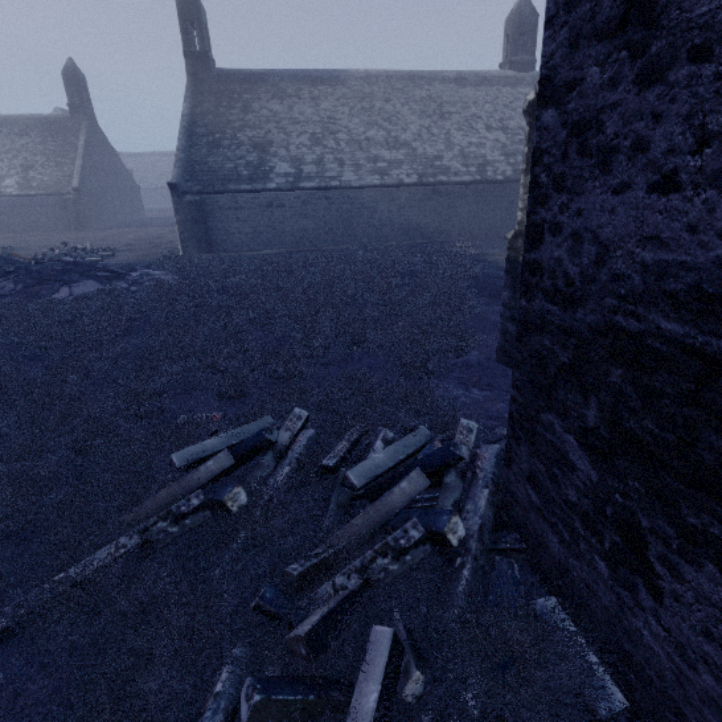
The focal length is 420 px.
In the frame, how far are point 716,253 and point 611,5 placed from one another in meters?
1.41

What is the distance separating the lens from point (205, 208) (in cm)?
2003

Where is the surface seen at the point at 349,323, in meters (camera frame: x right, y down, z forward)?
(-0.22, -0.80, 8.76)

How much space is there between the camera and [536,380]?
10.4 feet

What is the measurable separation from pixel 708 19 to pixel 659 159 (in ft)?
1.69

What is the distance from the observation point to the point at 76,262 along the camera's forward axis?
1518cm

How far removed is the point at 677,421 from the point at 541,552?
76.1 inches

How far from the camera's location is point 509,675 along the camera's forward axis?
2.56 meters

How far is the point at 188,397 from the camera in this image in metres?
6.49

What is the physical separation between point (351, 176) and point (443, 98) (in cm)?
866

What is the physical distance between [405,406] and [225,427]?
90.3 inches

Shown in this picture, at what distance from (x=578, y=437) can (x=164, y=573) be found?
10.3ft

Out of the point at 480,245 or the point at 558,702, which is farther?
the point at 480,245

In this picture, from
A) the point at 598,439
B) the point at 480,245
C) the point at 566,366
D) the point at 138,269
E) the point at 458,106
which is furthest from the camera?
the point at 458,106

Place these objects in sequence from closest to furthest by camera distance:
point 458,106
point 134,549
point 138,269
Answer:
point 134,549 < point 138,269 < point 458,106

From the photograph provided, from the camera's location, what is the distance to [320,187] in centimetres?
2015

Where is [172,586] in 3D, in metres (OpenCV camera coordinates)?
(-1.41, 1.68, 3.32)

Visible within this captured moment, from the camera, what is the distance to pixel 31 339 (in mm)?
8915

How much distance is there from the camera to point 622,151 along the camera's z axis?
206 cm

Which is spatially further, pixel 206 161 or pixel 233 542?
pixel 206 161

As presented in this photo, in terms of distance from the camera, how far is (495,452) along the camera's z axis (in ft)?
13.8

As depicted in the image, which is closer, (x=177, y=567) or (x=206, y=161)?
(x=177, y=567)

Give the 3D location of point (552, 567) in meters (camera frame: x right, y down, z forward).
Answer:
(1.48, 1.58, 3.29)
